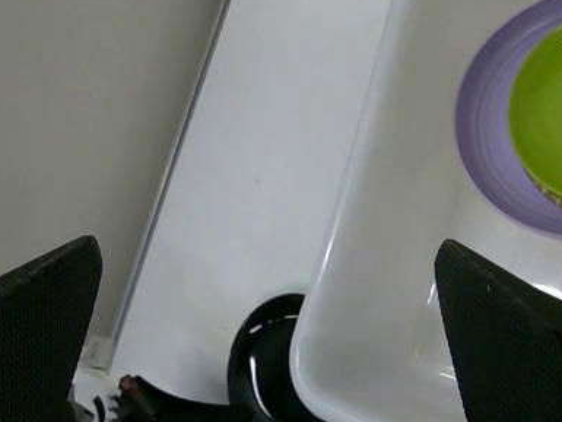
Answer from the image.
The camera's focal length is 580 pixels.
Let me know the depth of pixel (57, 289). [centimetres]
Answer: The depth is 12.3 centimetres.
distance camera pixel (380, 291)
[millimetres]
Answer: Approximately 467 millimetres.
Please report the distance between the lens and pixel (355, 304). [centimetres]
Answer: The depth is 44.9 centimetres.
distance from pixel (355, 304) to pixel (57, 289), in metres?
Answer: They're about 0.347 metres apart.
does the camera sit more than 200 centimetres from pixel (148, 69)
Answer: nope
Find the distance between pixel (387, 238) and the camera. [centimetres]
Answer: 45.9 centimetres from the camera.
